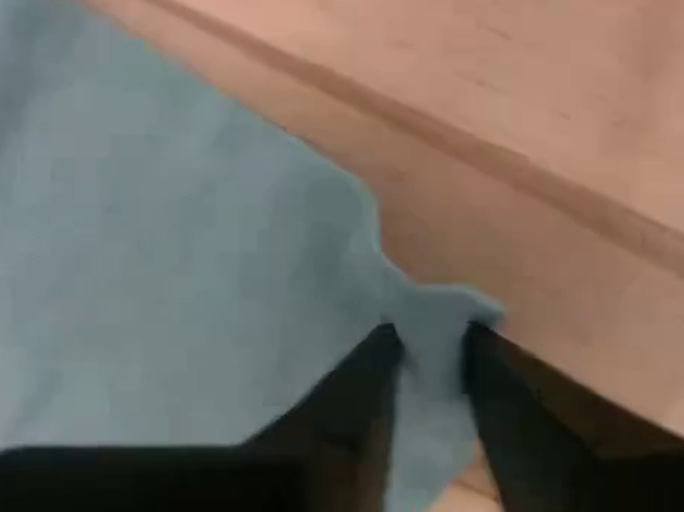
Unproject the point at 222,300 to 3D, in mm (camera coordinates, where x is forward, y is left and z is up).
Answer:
(105, 25, -10)

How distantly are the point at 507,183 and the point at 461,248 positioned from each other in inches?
0.60

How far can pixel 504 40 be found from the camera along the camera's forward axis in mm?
87

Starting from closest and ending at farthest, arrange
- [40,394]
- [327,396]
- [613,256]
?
1. [327,396]
2. [613,256]
3. [40,394]

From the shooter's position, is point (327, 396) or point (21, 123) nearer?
point (327, 396)

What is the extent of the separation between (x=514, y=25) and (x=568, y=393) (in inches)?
2.59

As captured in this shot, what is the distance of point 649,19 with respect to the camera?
8.7 centimetres

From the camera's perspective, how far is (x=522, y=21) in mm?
86

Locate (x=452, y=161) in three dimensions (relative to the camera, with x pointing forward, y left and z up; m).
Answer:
(0.090, -0.021, 0.018)

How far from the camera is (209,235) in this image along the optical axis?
0.340 ft

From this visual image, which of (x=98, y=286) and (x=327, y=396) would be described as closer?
(x=327, y=396)

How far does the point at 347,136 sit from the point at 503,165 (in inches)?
1.19

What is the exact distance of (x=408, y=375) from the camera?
0.338 ft

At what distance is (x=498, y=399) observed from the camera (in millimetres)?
81

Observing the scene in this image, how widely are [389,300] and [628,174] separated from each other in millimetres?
53

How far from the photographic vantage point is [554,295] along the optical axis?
0.307ft

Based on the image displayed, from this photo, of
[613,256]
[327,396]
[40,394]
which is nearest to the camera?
[327,396]

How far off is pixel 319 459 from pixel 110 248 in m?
0.09

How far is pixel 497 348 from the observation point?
88 mm

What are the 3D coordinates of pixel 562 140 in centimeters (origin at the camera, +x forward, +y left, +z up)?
(8.7, -4.2, 2.2)

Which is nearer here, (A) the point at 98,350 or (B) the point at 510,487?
(B) the point at 510,487

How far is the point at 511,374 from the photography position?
0.08 metres

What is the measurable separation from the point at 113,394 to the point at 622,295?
11.2 cm
